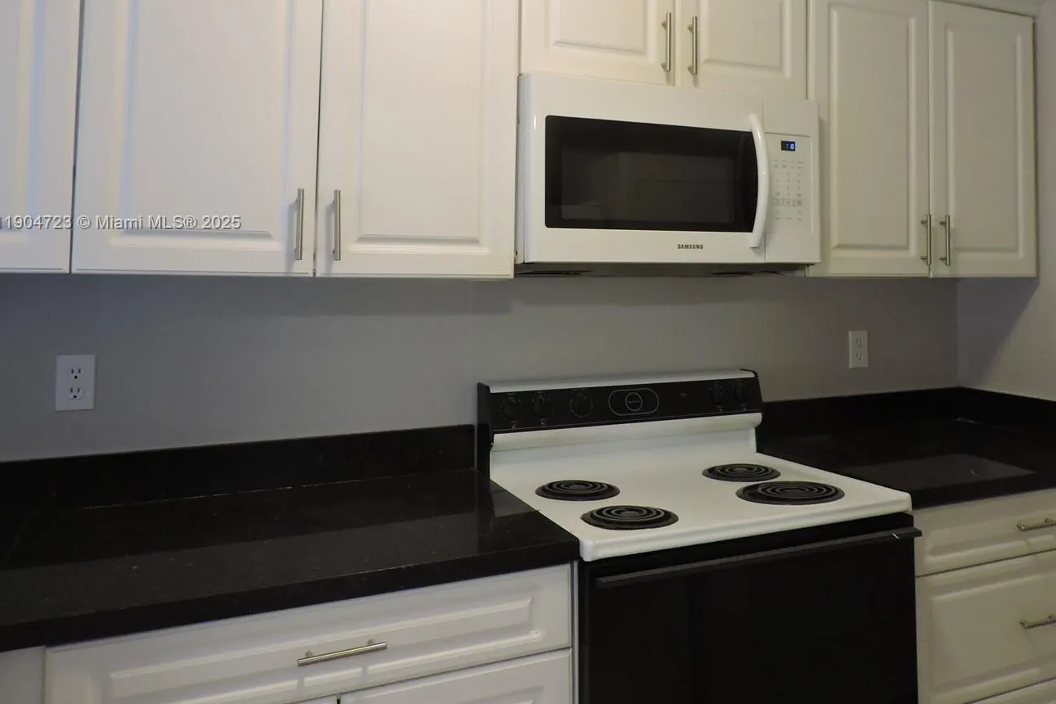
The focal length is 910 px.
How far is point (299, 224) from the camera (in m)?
1.703
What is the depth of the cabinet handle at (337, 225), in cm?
173.8
